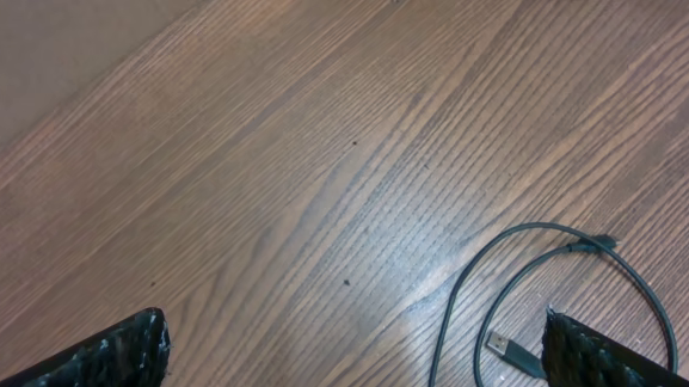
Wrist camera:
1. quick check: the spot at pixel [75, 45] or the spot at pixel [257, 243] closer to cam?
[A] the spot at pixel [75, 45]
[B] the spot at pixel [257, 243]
[B]
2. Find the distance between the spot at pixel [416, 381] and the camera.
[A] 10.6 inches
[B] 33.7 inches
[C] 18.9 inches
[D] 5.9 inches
[A]
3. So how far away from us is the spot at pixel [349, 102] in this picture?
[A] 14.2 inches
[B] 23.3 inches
[A]
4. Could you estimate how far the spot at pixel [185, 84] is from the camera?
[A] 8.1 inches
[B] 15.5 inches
[B]
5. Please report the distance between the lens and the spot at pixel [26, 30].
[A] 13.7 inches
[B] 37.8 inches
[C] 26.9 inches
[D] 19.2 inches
[A]
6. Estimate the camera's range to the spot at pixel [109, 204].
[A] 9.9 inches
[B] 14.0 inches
[B]
